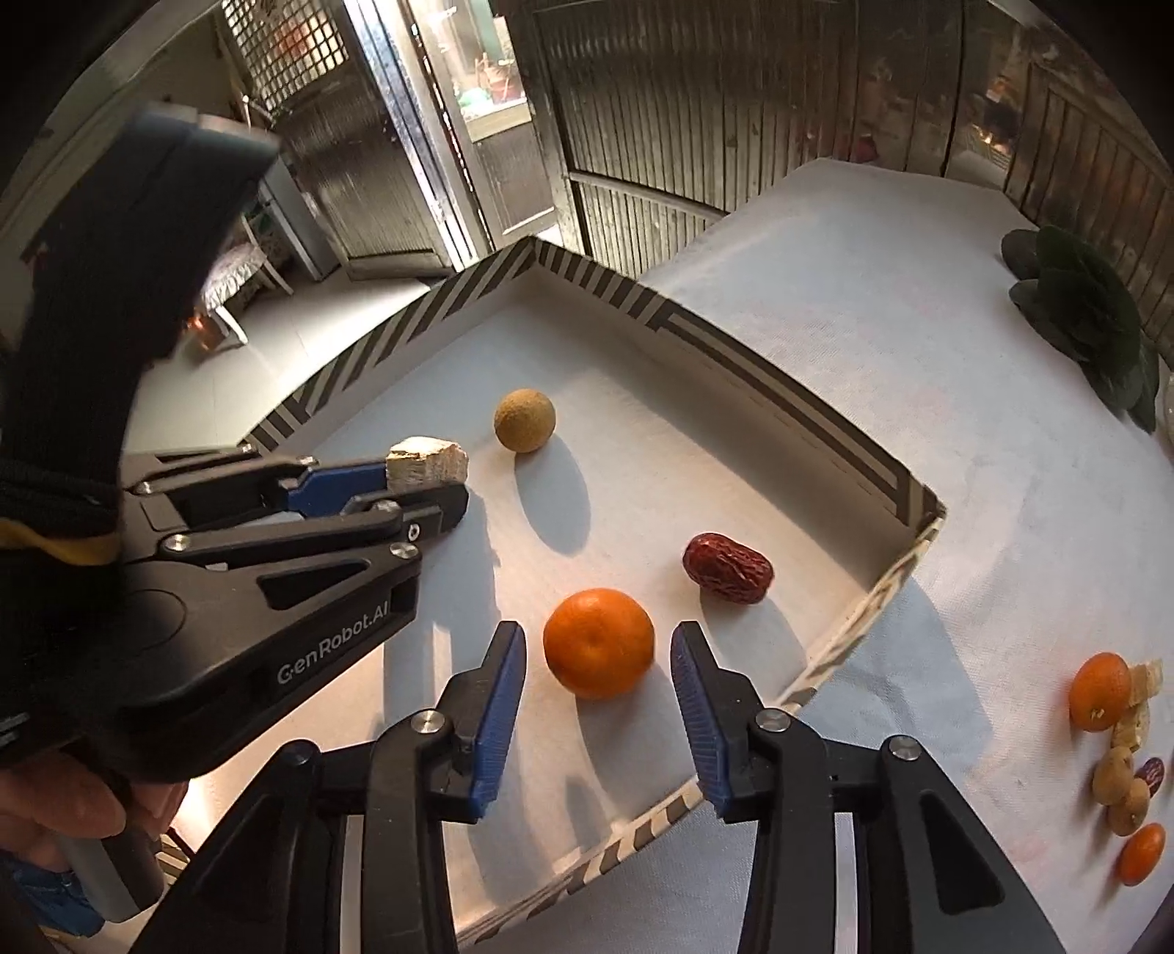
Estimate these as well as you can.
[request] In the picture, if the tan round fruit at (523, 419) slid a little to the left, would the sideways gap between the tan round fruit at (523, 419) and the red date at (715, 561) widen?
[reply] yes
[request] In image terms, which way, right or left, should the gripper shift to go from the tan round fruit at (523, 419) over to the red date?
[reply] right
